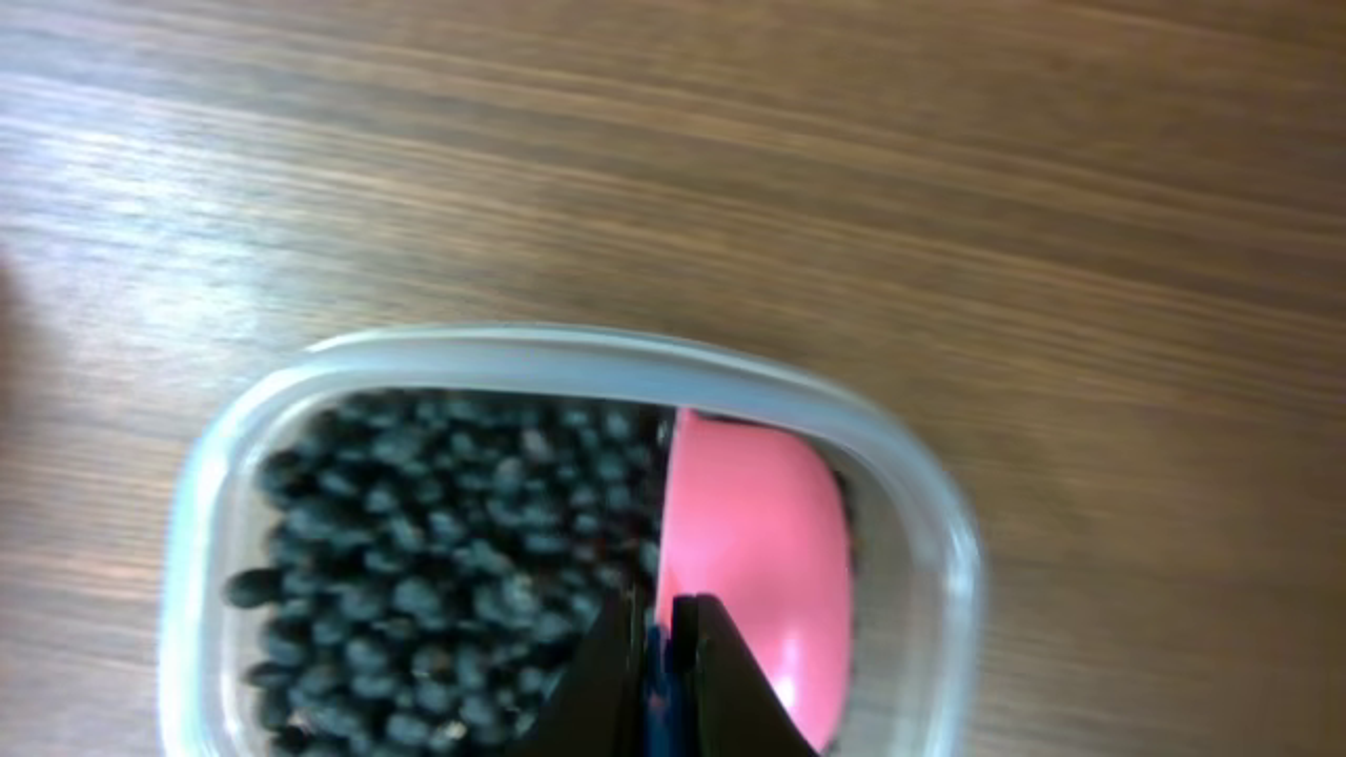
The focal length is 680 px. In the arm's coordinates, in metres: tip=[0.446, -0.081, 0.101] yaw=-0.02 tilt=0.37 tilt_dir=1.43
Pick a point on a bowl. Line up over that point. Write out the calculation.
Bowl: pixel (568, 360)
Where the gripper would land: (653, 506)
Gap right in the picture ≈ -0.018 m
Gap up in the picture ≈ 0.036 m
Picture right, in the arm's axes = (cos(yaw), sin(yaw)) = (cos(-0.02), sin(-0.02)) = (1.000, -0.020)
Picture up, in the arm's axes = (-sin(yaw), cos(yaw)) = (0.020, 1.000)
Move = gap right × picture right + gap up × picture up = -0.018 × (1.000, -0.020) + 0.036 × (0.020, 1.000) = (-0.017, 0.036) m
Goal = tip + move = (0.446, -0.081) + (-0.017, 0.036) = (0.429, -0.045) m
Length of the move = √((-0.017)² + 0.036²) = 0.040 m
Lined up before moving (within 0.02 m)? 0.040 ≥ 0.02, so no
